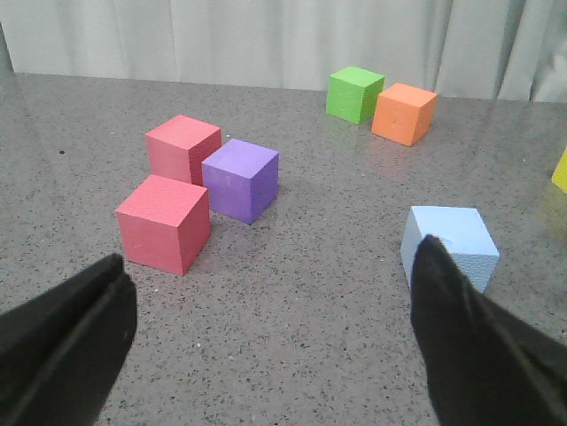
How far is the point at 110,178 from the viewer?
0.52 m

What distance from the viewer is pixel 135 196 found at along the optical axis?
1.290 feet

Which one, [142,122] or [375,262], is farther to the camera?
[142,122]

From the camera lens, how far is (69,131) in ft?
2.00

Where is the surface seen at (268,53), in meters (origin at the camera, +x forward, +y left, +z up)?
(0.724, 0.025, 0.232)

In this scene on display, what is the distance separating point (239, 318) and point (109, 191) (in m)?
0.24

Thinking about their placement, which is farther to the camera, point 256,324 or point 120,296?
point 256,324

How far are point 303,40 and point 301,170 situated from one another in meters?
0.27

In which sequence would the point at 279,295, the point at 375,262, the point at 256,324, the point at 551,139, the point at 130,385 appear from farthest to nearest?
1. the point at 551,139
2. the point at 375,262
3. the point at 279,295
4. the point at 256,324
5. the point at 130,385

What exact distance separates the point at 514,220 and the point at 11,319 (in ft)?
1.67

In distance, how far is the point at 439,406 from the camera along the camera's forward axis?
9.2 centimetres

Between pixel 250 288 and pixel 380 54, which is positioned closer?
pixel 250 288

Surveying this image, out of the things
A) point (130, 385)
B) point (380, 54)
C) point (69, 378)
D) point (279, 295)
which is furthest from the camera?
point (380, 54)

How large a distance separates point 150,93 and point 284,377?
54.3 cm

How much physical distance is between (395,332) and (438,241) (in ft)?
0.93

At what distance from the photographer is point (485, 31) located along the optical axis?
676mm

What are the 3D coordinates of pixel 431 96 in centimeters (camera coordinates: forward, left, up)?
(59.7, -20.2, 13.2)

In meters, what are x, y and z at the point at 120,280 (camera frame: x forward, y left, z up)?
(0.093, 0.035, -0.019)

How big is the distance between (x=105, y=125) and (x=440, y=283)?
61.7 cm

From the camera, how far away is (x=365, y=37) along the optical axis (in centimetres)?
69.7

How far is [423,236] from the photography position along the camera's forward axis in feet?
1.21

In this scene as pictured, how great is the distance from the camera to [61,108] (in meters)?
0.67

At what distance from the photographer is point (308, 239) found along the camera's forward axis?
447mm
